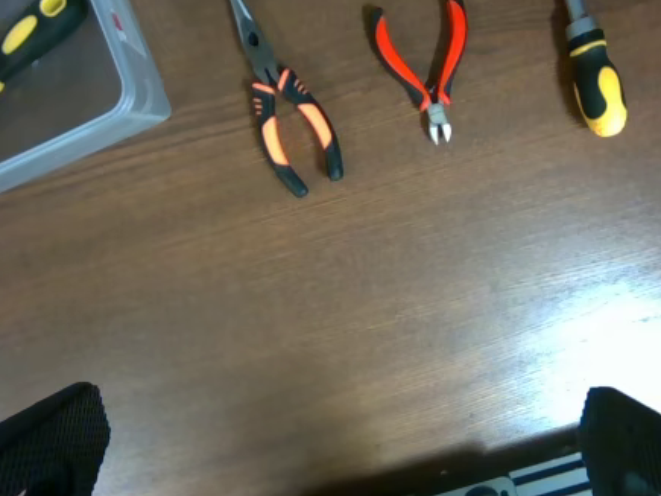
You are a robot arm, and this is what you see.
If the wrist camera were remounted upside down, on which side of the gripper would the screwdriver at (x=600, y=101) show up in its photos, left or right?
left
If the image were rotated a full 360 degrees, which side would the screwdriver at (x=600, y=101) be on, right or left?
right
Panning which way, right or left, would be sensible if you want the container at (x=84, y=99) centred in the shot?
left
